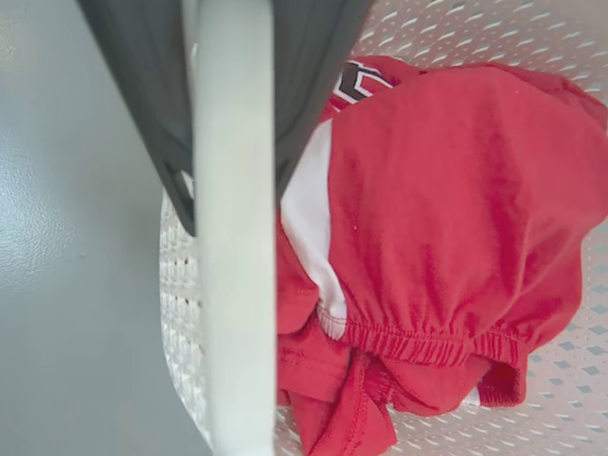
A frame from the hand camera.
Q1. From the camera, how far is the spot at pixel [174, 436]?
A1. 7.7 in

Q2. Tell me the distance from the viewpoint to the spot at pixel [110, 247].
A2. 7.3 in

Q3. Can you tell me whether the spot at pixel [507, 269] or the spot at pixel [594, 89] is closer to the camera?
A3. the spot at pixel [507, 269]

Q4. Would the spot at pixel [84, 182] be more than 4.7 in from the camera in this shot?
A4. yep

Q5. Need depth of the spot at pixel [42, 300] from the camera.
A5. 6.7 in

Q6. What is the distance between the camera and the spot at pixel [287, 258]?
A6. 6.9 in

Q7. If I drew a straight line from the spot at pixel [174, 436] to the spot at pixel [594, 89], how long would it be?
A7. 11.1 in

